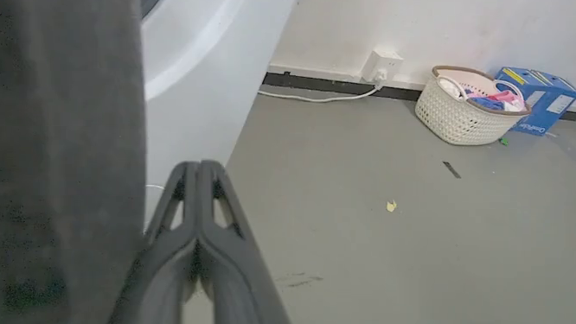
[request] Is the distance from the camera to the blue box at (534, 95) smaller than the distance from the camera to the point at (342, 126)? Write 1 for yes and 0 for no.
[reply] 0
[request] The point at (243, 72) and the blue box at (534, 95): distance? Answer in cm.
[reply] 130.2 cm
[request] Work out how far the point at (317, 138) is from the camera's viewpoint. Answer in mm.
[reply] 1138 mm
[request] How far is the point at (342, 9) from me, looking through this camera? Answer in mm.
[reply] 1161 mm
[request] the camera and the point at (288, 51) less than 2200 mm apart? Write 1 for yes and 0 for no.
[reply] 1
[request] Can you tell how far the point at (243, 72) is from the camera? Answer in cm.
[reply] 51.2 cm
